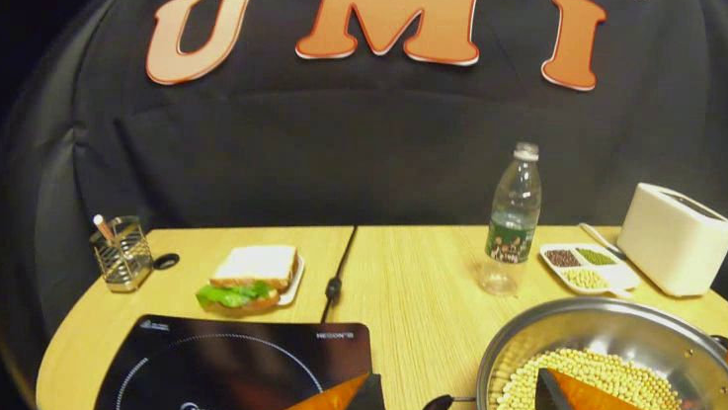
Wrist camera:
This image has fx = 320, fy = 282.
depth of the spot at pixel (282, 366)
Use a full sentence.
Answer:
The spot at pixel (282, 366) is at a depth of 238 mm.
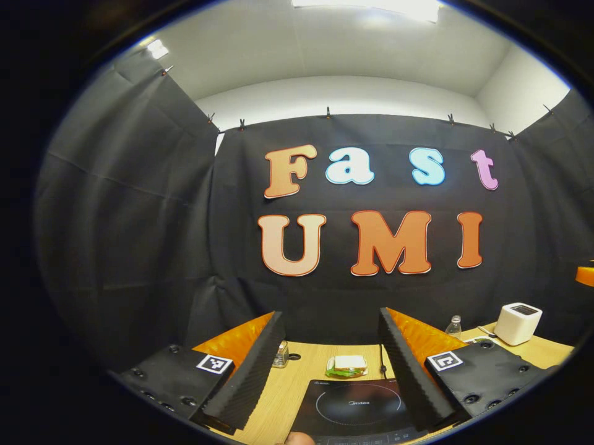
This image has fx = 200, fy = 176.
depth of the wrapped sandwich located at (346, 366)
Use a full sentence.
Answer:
The wrapped sandwich located at (346, 366) is at a depth of 477 mm.
